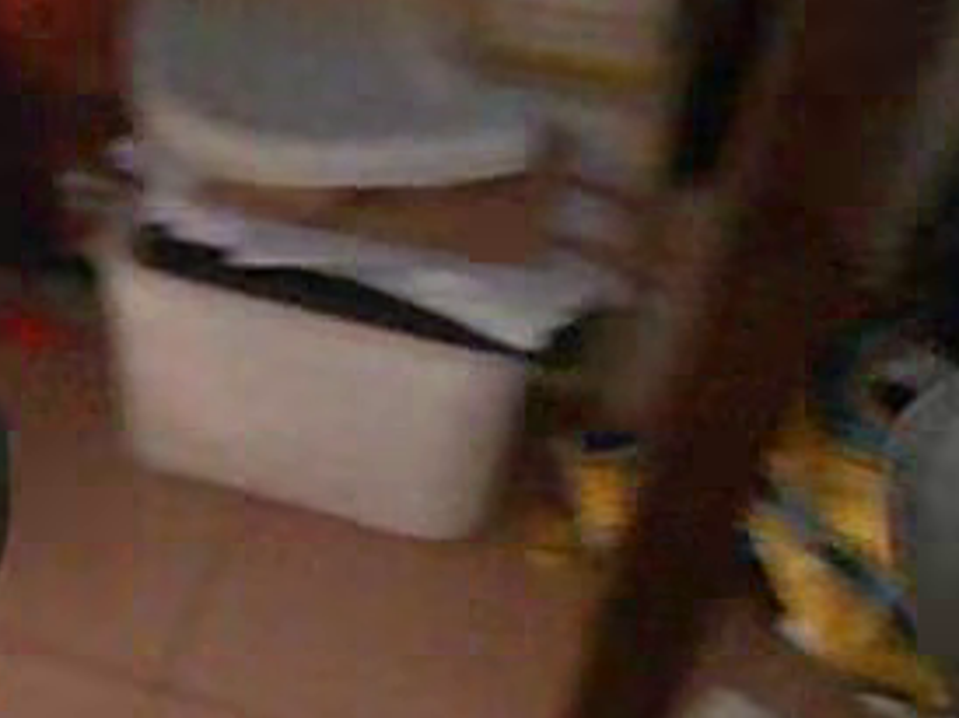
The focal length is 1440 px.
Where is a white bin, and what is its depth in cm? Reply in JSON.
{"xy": [369, 425], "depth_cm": 100.8}
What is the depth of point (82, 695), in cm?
94.9
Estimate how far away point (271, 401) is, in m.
1.019
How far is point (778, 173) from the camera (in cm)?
59.6
